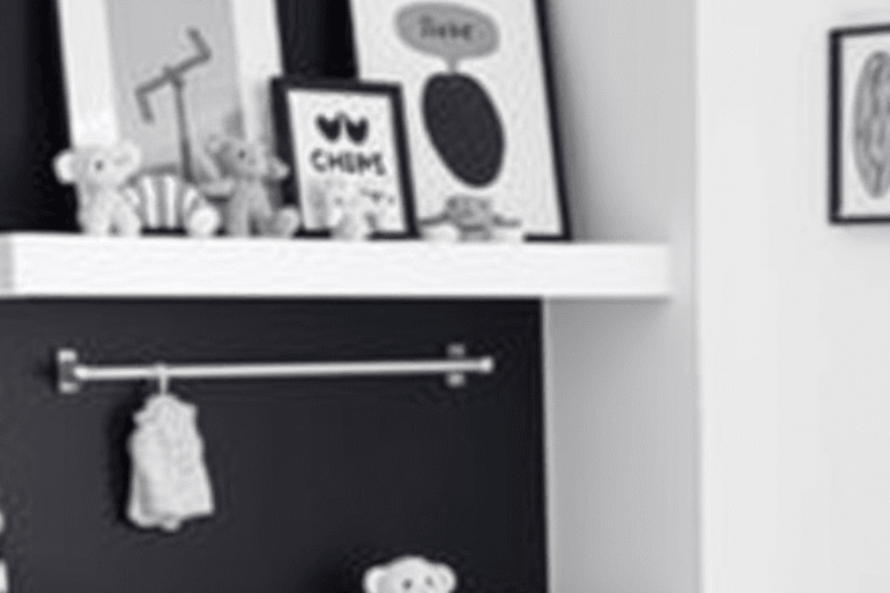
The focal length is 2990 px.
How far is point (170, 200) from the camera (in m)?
4.066
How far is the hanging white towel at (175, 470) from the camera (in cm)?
422.3
